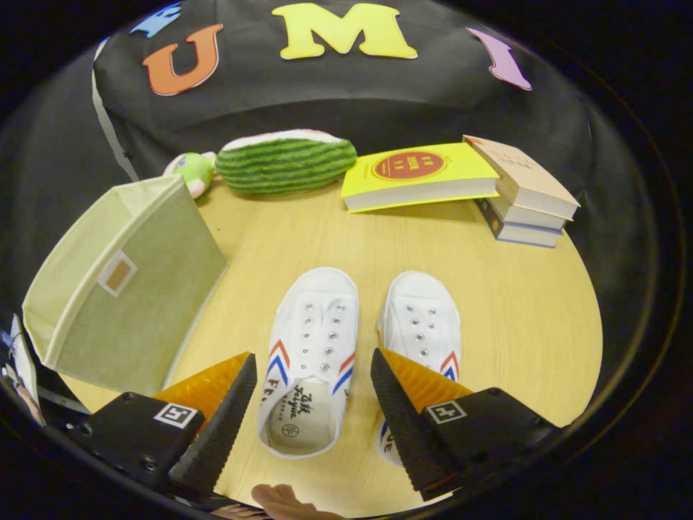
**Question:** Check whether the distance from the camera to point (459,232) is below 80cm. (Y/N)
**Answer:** Y

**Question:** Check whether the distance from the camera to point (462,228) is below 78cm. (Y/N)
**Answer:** Y

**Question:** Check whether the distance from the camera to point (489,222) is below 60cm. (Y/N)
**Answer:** Y

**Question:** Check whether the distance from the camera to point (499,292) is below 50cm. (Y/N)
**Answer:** Y

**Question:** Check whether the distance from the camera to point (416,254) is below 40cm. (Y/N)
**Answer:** Y

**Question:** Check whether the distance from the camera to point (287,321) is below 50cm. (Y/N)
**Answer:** Y

